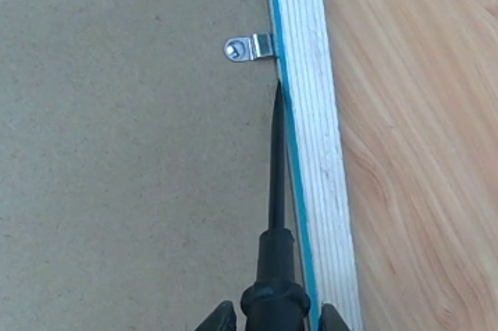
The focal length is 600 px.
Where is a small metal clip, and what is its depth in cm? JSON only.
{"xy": [252, 47], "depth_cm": 19.6}
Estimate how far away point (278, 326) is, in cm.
13.4
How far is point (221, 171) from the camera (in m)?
0.193
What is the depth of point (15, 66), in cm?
17.6
